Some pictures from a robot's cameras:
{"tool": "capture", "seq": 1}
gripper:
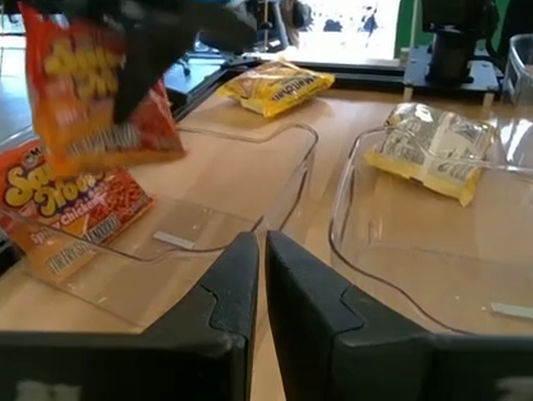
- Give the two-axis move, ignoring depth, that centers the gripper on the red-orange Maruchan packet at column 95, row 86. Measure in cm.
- 9.8 centimeters to the left and 1.5 centimeters up, then it's aligned.
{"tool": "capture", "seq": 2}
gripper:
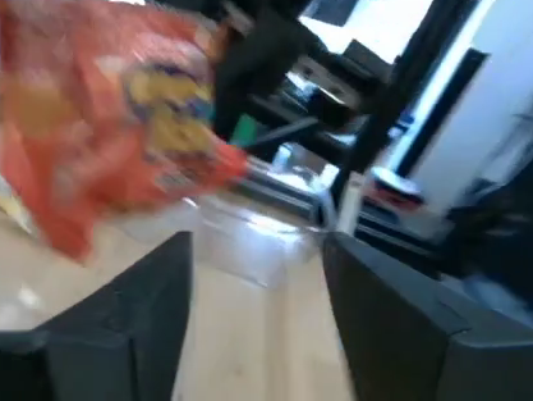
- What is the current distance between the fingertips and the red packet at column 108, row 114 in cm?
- I'd put it at 8.9 centimeters.
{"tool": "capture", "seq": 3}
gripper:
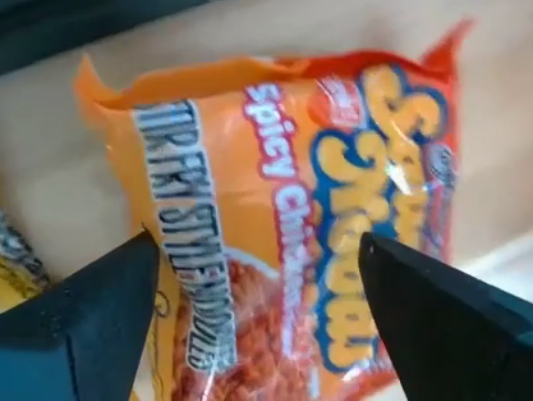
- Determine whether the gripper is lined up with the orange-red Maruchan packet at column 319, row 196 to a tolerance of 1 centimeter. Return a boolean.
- false
